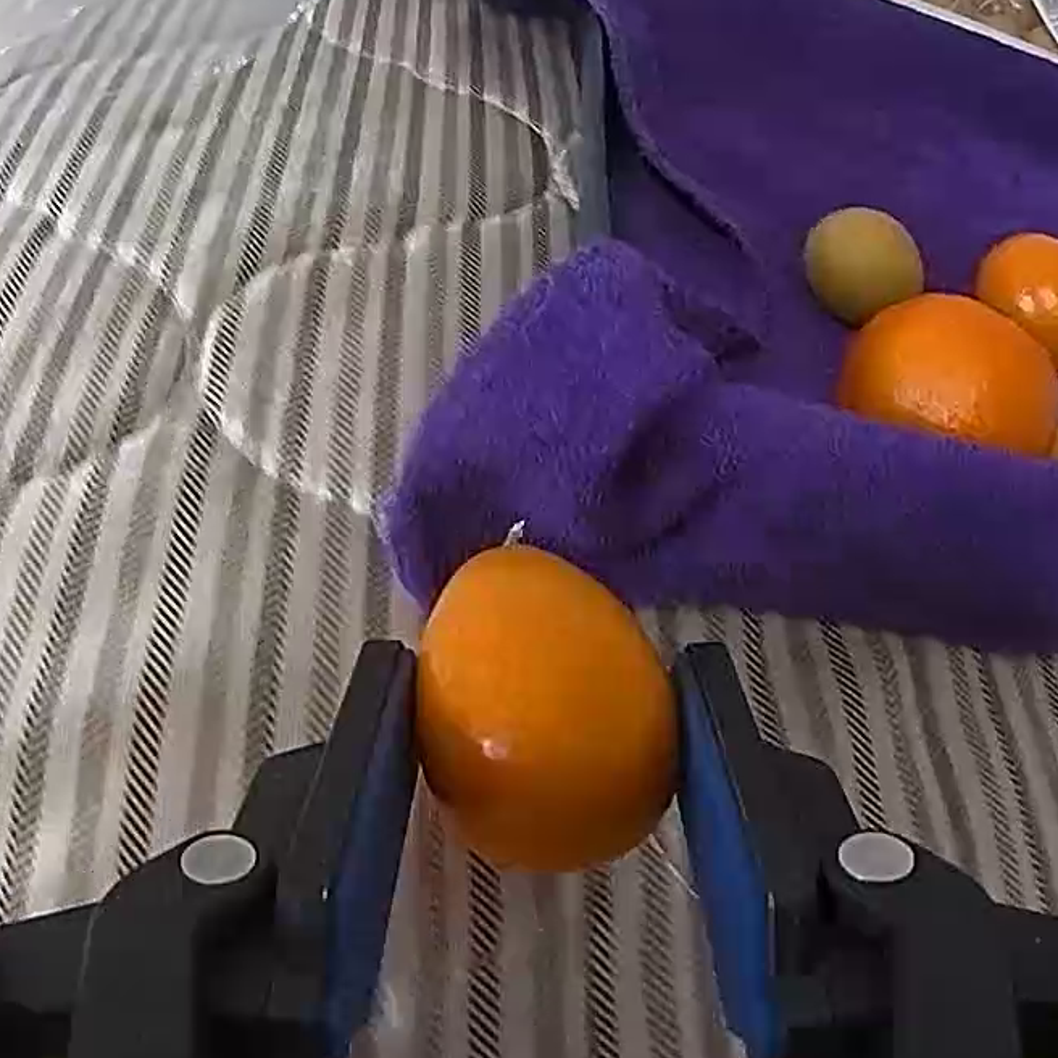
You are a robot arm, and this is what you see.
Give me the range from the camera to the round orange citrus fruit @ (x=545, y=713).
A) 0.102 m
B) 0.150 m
A
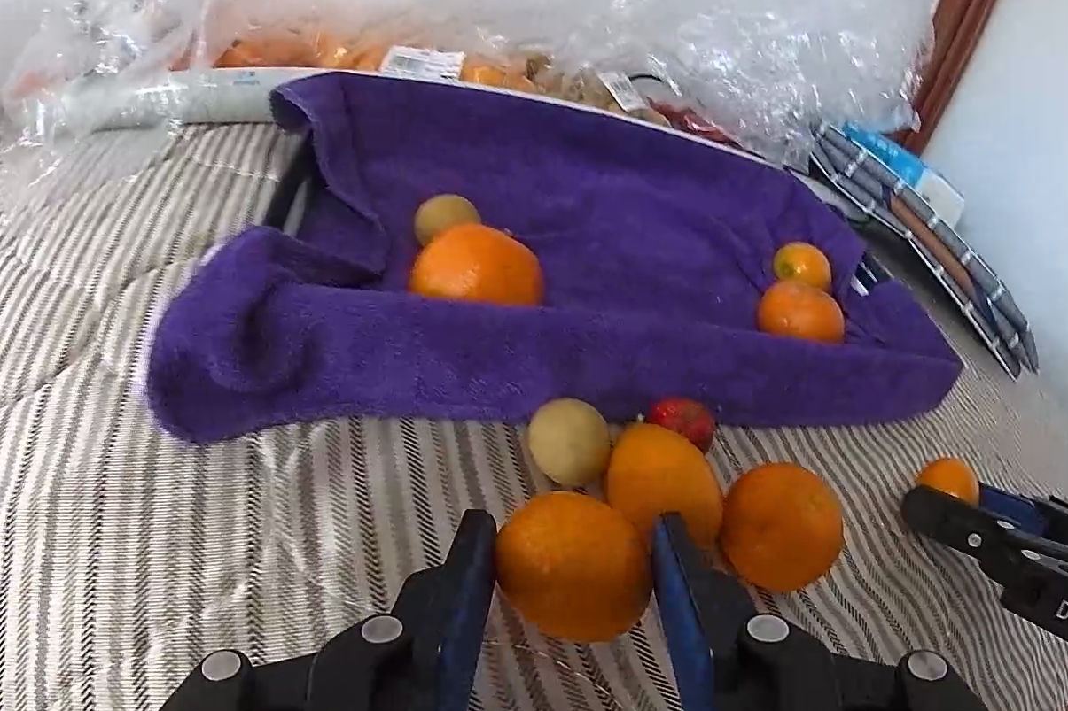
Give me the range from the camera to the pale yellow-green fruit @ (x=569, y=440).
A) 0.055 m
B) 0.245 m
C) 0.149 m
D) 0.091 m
C
